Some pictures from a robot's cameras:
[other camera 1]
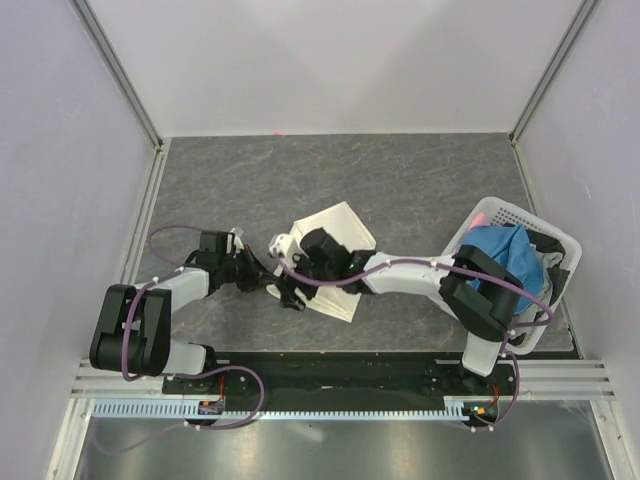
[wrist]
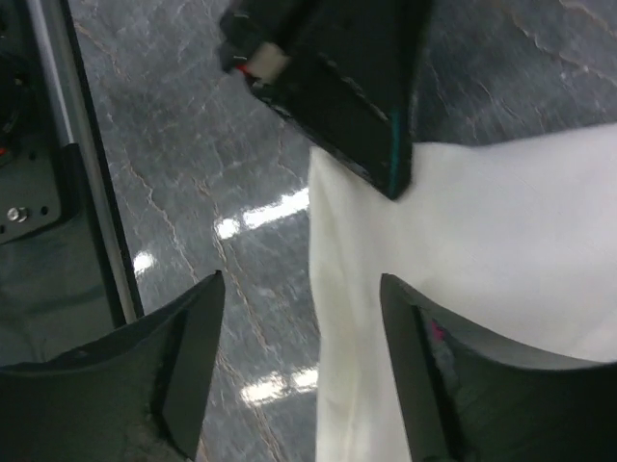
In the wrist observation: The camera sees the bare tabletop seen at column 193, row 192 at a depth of 9.2 inches.
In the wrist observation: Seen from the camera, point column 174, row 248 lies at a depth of 9.3 inches.
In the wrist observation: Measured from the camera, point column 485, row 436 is 2.6 inches away.
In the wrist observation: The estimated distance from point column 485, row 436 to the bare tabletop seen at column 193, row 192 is 8.1 inches.
